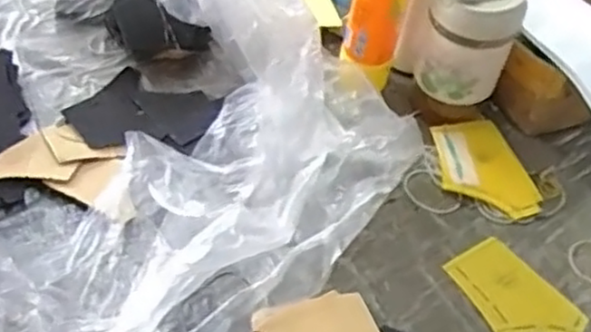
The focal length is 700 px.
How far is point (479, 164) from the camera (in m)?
0.672
